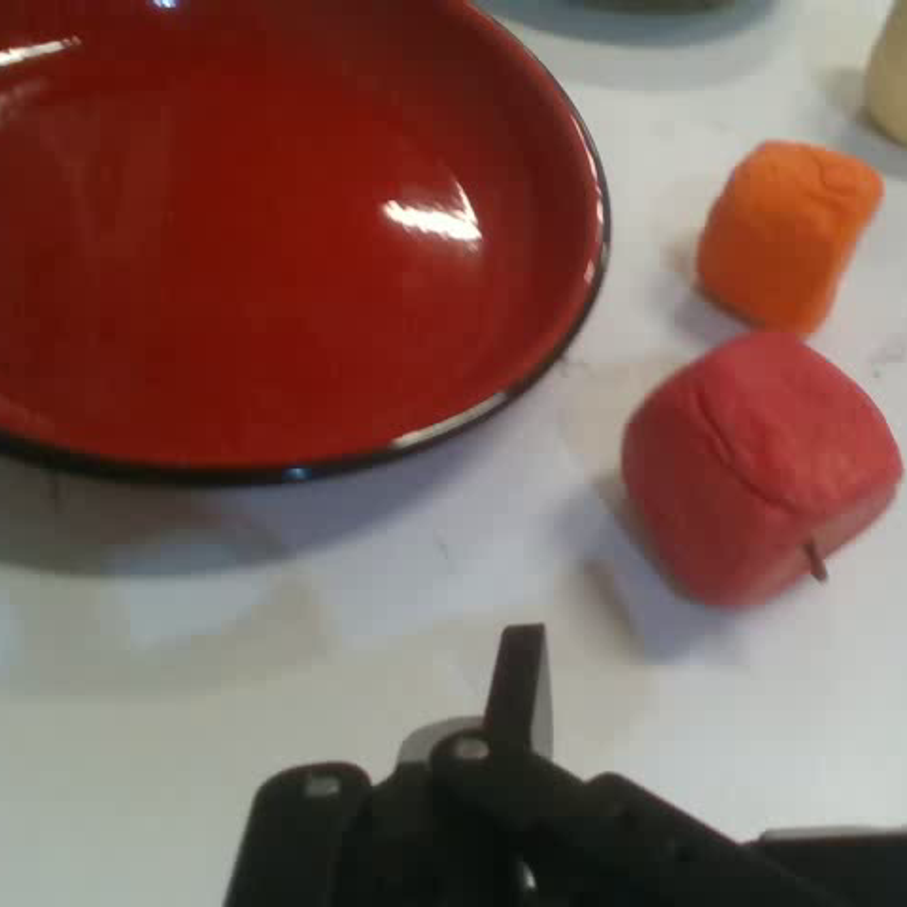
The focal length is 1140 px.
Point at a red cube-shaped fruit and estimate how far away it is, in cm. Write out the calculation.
Pixel: (764, 467)
Opposite edges: (690, 364), (822, 572)
Apparent span = √((822 − 690)² + (572 − 364)²) = 246 px
True span ≈ 6.9 cm
Distance from the camera = focal length × true span / apparent span = 1140 × 6.9 / 246 = 32.0 cm
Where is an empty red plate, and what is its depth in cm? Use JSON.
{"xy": [265, 227], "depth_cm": 36.7}
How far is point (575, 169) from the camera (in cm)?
38.3
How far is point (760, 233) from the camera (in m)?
0.381
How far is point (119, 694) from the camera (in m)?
0.275
